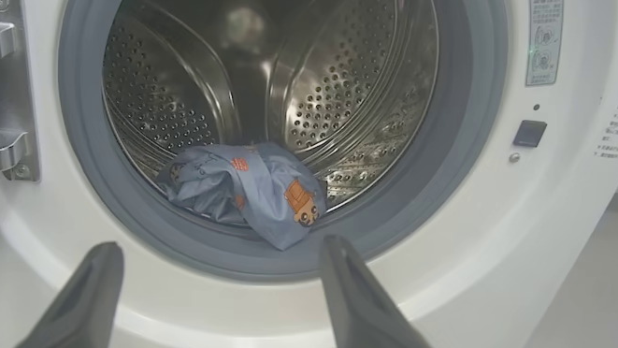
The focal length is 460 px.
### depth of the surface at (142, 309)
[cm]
37.8

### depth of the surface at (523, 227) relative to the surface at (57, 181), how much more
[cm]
10.7

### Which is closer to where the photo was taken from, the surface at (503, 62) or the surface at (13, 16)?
surface at (13, 16)

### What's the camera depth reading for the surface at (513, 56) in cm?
34.4

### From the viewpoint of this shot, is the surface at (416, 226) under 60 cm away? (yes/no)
Yes.

